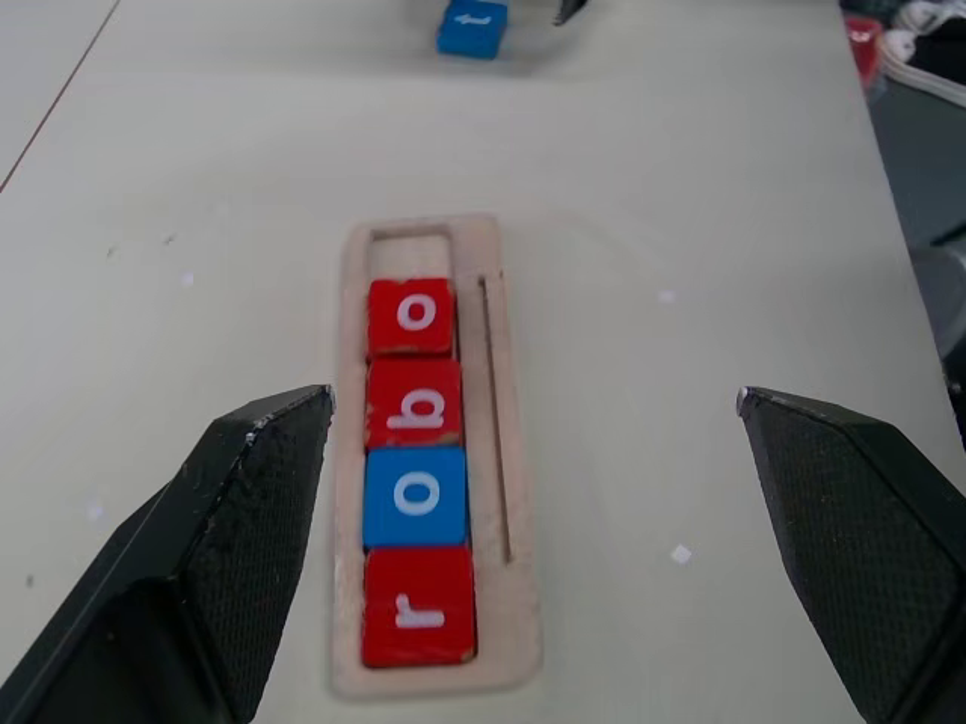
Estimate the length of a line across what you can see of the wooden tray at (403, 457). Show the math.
Real size ≈ 6.1 cm
Endpoints: (335, 462), (522, 450)
Apparent size = √((522 - 335)² + (462 - 450)²) = 187 px
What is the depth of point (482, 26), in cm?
28.7
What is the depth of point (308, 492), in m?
0.090
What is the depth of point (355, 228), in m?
0.242
